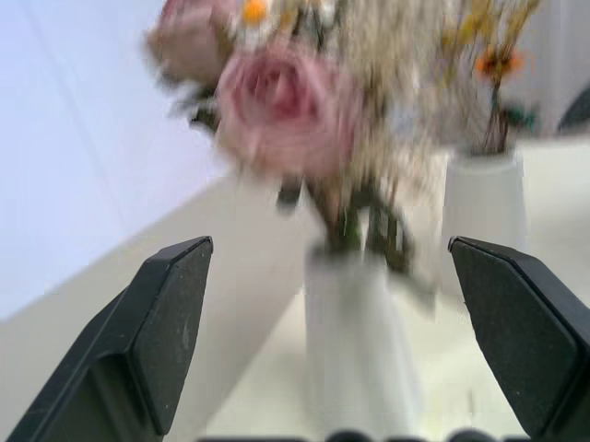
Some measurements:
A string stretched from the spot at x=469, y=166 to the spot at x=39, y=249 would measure 22.3 inches.
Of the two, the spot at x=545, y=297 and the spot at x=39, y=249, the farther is the spot at x=39, y=249.
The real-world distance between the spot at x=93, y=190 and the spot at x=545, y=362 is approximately 25.9 inches.
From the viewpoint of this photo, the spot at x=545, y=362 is 2.6 inches away.
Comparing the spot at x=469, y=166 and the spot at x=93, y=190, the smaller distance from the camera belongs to the spot at x=469, y=166.
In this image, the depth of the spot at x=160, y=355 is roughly 2.7 inches.
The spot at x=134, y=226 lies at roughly 26.5 inches from the camera.
